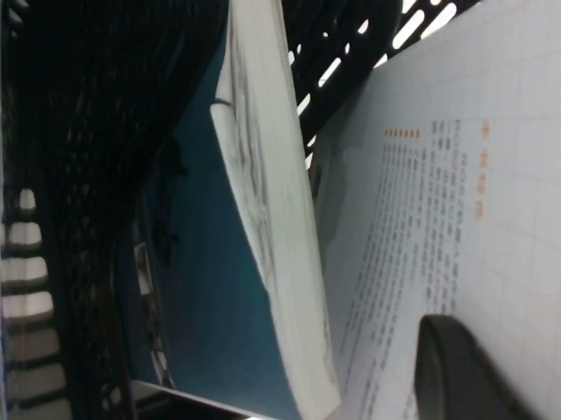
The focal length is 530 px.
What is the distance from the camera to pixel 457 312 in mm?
113

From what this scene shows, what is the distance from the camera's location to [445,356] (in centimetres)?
9.0

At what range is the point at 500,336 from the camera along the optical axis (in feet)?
0.309

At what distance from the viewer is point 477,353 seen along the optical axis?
0.093 m

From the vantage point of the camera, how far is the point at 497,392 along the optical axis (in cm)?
7.9

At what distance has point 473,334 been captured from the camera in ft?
0.338

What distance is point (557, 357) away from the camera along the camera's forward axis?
0.080 m

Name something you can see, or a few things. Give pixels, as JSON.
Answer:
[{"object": "blue book", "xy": [202, 263]}]
